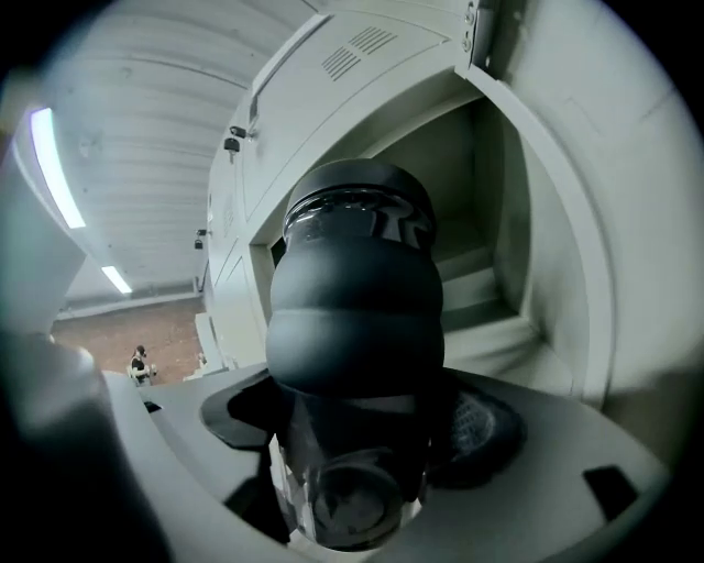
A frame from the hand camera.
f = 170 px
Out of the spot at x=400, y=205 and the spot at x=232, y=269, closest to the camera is the spot at x=400, y=205.
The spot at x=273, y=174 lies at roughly 14.9 cm from the camera.
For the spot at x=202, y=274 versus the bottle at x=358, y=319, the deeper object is the spot at x=202, y=274.
